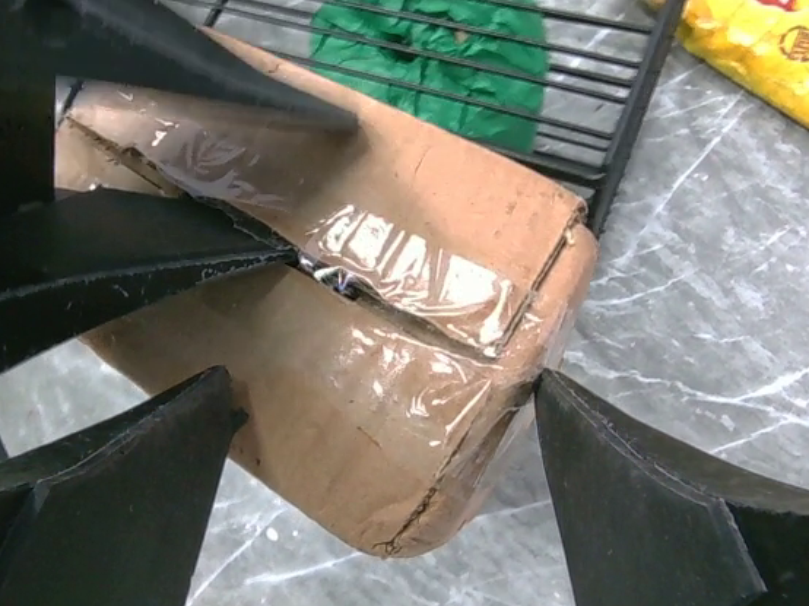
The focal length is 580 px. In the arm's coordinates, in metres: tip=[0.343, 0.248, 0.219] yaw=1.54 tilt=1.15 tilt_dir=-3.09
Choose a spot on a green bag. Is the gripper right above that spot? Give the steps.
Green bag: pixel (500, 129)
Going straight down, the gripper lands at: (381, 383)
Gap right in the picture: about 0.032 m
Gap up in the picture: about 0.127 m
Picture right, in the arm's axes = (cos(yaw), sin(yaw)) = (cos(1.54), sin(1.54)) = (0.031, 1.000)
Picture up, in the arm's axes = (-sin(yaw), cos(yaw)) = (-1.000, 0.031)
Move = gap right * picture right + gap up * picture up = 0.032 * (0.031, 1.000) + 0.127 * (-1.000, 0.031) = (-0.126, 0.036) m
Goal = tip + move = (0.343, 0.248) + (-0.126, 0.036) = (0.217, 0.284) m
Distance to move = sqrt((-0.126)^2 + 0.036^2) = 0.131 m
Lined up (within 0.02 m)? 0.131 >= 0.02, so no
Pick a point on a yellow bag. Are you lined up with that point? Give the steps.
Yellow bag: pixel (776, 27)
Going straight down, the gripper lands at: (381, 383)
Gap right in the picture: about 0.198 m
Gap up in the picture: about 0.235 m
Picture right, in the arm's axes = (cos(yaw), sin(yaw)) = (cos(1.54), sin(1.54)) = (0.031, 1.000)
Picture up, in the arm's axes = (-sin(yaw), cos(yaw)) = (-1.000, 0.031)
Move = gap right * picture right + gap up * picture up = 0.198 * (0.031, 1.000) + 0.235 * (-1.000, 0.031) = (-0.229, 0.205) m
Goal = tip + move = (0.343, 0.248) + (-0.229, 0.205) = (0.114, 0.453) m
Distance to move = sqrt((-0.229)^2 + 0.205^2) = 0.307 m
Lined up (within 0.02 m)? 0.307 >= 0.02, so no
